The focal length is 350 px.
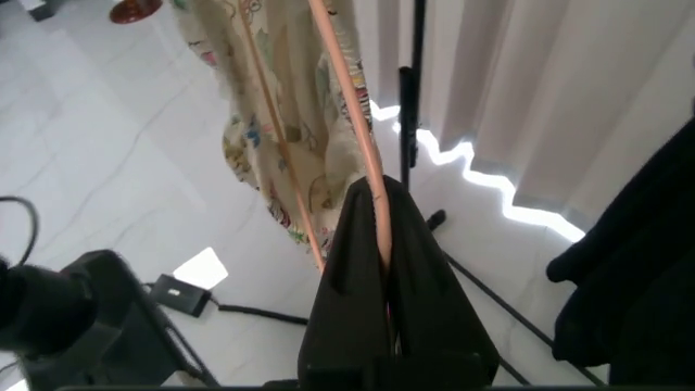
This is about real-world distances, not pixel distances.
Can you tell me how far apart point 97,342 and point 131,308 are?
0.156ft

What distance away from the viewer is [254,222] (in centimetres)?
140.5

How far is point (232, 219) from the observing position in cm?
142.5

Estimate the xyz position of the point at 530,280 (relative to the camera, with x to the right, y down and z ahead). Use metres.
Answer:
(0.612, 0.288, 1.152)

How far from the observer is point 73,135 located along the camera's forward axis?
1.861 meters

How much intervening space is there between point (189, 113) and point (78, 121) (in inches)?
26.81

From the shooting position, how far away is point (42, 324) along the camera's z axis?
1.179 feet

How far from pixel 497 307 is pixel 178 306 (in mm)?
1068

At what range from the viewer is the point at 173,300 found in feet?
3.993

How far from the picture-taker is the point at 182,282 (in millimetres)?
1255

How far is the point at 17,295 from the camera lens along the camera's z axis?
13.55 inches

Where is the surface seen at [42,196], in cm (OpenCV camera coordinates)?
(-144.0, 1.3, 165.5)

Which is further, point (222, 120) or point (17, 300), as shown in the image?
point (222, 120)

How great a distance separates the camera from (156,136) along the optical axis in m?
1.743

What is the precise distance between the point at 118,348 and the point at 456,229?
3.701ft

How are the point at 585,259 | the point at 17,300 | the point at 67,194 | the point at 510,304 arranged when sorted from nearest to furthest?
the point at 17,300 < the point at 585,259 < the point at 510,304 < the point at 67,194

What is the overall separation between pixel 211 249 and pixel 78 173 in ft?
2.988

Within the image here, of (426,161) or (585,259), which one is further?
(426,161)

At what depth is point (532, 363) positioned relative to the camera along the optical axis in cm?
102.3

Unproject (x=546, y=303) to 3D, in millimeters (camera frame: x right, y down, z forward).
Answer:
(640, 349, 1103)

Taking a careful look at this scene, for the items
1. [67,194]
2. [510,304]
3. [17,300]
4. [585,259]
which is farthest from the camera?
[67,194]

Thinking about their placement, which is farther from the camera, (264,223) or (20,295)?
(264,223)

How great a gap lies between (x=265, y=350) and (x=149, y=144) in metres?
1.178
